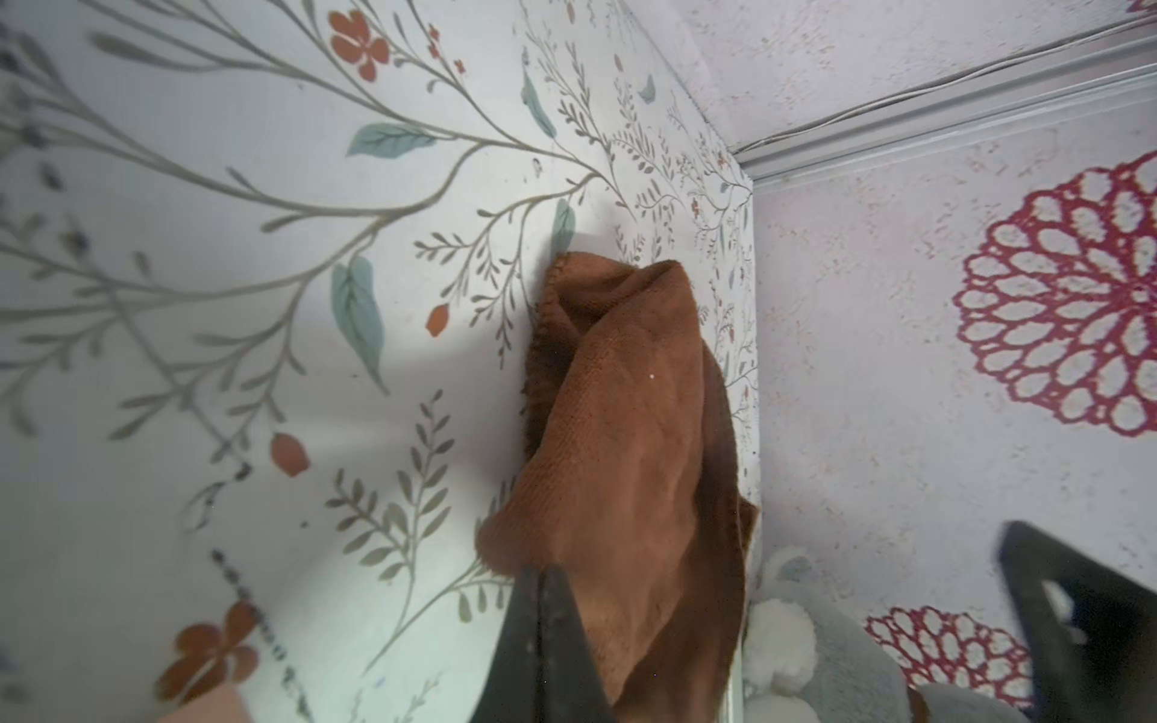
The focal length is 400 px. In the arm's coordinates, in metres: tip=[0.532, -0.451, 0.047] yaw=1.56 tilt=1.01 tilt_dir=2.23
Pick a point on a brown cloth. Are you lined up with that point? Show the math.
Brown cloth: at (636, 455)
Going straight down, the gripper lands at: (436, 544)
Gap right in the image ≈ 0.054 m
Gap up in the image ≈ 0.022 m
Image right, in the arm's axes = (cos(yaw), sin(yaw)) = (cos(1.56), sin(1.56)) = (0.011, 1.000)
Image up, in the arm's axes = (-sin(yaw), cos(yaw)) = (-1.000, 0.011)
Move = gap right × image right + gap up × image up = 0.054 × (0.011, 1.000) + 0.022 × (-1.000, 0.011) = (-0.021, 0.054) m
Goal = tip + move = (0.532, -0.451) + (-0.021, 0.054) = (0.511, -0.397) m
Distance to move = √((-0.021)² + 0.054²) = 0.058 m
Lined up (within 0.02 m)? 0.058 ≥ 0.02, so no
